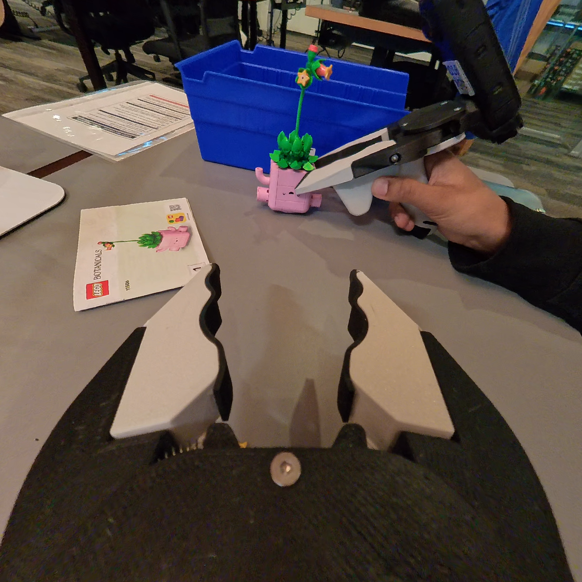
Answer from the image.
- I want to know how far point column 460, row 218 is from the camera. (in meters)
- 0.246 meters
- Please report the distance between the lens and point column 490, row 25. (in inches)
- 7.1 inches
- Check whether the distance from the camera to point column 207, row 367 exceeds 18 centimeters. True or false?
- false
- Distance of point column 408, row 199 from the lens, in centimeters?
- 24.6 centimeters
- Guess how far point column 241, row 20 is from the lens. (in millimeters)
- 3008 millimeters
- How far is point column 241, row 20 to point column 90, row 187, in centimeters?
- 406.9 centimeters
